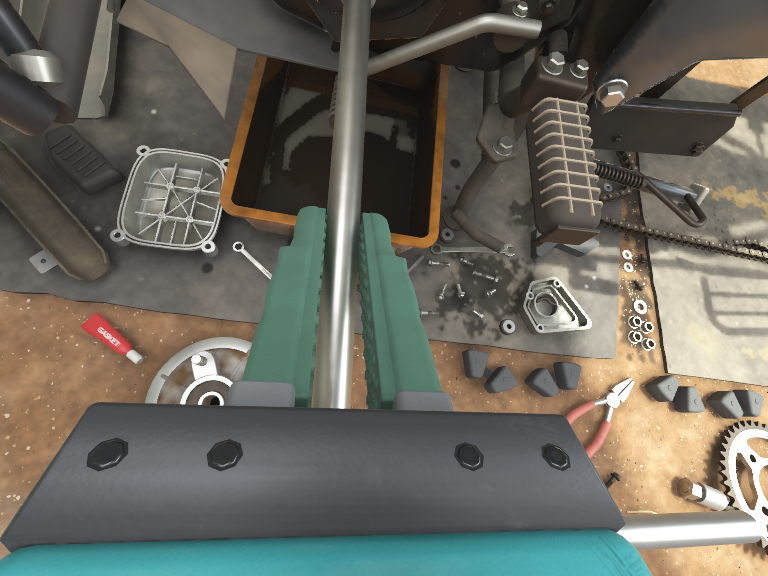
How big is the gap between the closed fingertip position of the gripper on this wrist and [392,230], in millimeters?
344

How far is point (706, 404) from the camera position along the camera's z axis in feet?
1.79

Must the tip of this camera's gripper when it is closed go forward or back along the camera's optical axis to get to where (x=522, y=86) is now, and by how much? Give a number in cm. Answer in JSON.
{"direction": "forward", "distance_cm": 11.0}

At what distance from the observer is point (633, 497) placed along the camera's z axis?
487mm

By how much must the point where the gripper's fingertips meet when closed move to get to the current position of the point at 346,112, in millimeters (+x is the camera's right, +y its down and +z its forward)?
(2, -52, 3)

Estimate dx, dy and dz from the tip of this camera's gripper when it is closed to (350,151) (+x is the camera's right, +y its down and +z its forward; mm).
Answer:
(4, -33, -3)

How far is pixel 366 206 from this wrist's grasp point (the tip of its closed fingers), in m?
0.35

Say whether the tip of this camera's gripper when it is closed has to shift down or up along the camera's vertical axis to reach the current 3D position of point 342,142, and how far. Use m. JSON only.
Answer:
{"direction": "up", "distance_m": 0.037}

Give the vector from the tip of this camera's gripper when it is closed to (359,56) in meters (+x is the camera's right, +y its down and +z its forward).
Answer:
(0.007, -0.084, 0.014)

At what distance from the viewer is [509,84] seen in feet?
1.15

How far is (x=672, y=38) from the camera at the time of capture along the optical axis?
246 mm

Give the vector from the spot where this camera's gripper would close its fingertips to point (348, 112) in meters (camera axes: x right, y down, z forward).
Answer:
(0.002, -0.052, 0.003)

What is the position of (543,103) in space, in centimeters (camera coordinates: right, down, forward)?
(10.6, -12.3, 25.0)

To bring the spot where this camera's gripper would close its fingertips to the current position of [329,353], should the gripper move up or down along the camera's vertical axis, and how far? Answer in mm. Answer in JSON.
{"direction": "down", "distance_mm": 51}

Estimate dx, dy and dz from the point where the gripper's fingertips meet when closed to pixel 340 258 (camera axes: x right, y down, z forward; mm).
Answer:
(1, 15, -18)

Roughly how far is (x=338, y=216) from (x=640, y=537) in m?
0.17

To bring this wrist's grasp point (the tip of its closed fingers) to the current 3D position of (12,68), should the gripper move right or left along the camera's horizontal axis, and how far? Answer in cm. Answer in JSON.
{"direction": "left", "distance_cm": 16.3}

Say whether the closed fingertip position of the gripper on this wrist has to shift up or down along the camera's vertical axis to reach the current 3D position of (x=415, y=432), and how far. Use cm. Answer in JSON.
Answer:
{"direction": "down", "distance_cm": 5.0}

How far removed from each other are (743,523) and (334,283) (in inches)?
7.81
